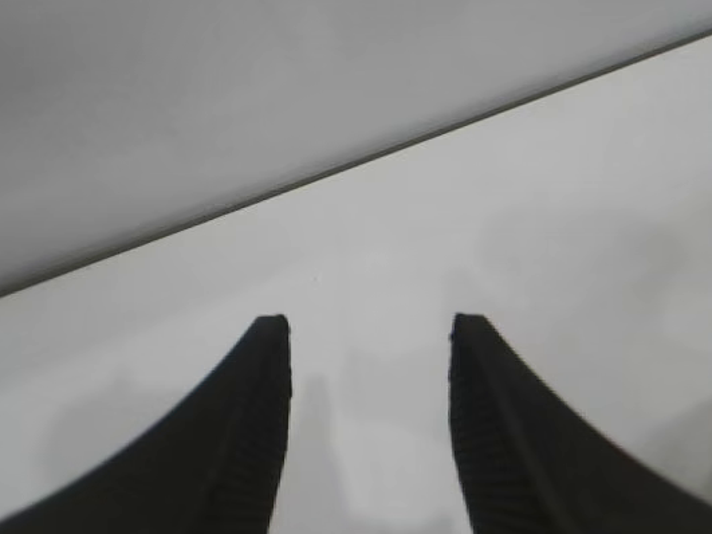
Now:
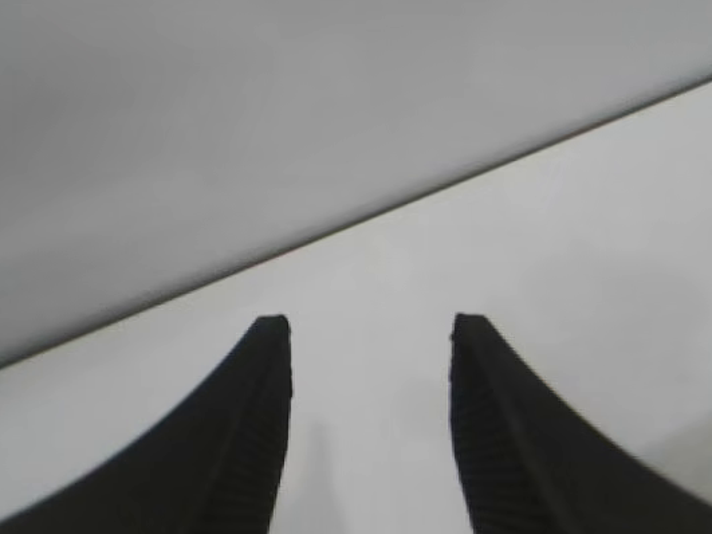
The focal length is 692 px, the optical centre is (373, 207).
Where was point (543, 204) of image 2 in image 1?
[553, 144]
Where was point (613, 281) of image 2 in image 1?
[627, 230]
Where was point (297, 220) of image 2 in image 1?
[276, 154]
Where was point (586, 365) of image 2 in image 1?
[596, 322]
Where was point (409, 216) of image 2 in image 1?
[403, 153]
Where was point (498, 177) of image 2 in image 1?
[503, 112]
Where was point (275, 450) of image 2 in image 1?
on the gripper
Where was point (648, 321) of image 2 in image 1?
[664, 275]
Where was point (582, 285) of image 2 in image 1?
[593, 234]
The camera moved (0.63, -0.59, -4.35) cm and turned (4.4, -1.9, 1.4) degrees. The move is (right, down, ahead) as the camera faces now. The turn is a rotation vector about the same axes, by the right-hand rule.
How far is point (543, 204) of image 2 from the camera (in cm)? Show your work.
In image 1: (553, 144)
Lens distortion: small
Without the rotation = (553, 144) rotated by (-4.4, 1.9, -1.4) degrees = (576, 192)
Shift in x = 576 - 543 = 33 px
Pixels from centre = 576 - 373 = 203 px
Depth = (focal length * move right - pixels from centre * move ahead) / shift = (692 * 0.63 - 203 * (-4.35)) / 33 = (435.96 - (-883.05)) / 33 = 1319.01 / 33 = 40.0 cm
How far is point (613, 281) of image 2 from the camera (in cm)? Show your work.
In image 1: (627, 230)
Lens distortion: small
Without the rotation = (627, 230) rotated by (-4.4, 1.9, -1.4) degrees = (656, 277)
Shift in x = 656 - 613 = 43 px
Pixels from centre = 656 - 373 = 283 px
Depth = (focal length * move right - pixels from centre * move ahead) / shift = (692 * 0.63 - 283 * (-4.35)) / 43 = (435.96 - (-1231.05)) / 43 = 1667.01 / 43 = 38.8 cm
